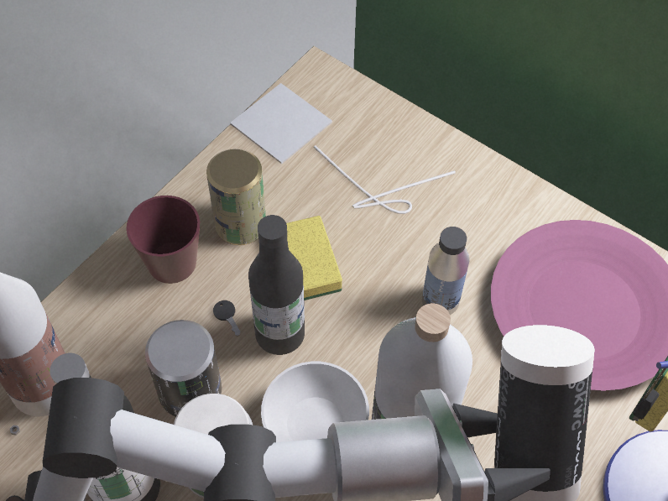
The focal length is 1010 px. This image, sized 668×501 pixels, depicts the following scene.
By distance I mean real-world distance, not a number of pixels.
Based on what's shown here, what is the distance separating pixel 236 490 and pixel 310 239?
22.18 inches

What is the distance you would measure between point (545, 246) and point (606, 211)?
0.274 m

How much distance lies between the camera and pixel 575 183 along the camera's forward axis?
1499 mm

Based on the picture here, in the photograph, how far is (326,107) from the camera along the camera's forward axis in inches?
55.31

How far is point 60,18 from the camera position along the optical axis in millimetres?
2338

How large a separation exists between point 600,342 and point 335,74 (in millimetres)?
534

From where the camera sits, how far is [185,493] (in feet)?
3.641

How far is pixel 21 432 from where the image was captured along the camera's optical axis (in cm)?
114.5

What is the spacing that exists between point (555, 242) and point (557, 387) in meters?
0.566

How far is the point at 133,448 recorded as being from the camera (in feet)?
2.380

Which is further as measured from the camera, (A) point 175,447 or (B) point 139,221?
(B) point 139,221

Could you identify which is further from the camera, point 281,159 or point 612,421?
point 281,159

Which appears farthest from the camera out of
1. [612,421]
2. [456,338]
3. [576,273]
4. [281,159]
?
[281,159]

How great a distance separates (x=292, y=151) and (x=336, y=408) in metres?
0.377

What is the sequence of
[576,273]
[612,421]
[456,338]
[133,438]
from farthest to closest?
[576,273] → [612,421] → [456,338] → [133,438]

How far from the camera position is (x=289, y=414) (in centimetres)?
115.5

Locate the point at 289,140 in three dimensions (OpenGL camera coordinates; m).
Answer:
(-0.060, 0.149, -1.368)

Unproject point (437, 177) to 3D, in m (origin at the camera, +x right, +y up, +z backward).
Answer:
(0.138, 0.097, -1.338)

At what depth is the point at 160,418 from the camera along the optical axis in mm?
1156

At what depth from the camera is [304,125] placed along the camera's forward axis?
138.2 cm

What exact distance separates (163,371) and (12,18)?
153.9 centimetres

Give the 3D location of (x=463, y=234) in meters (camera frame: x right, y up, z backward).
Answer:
(0.145, 0.018, -1.125)
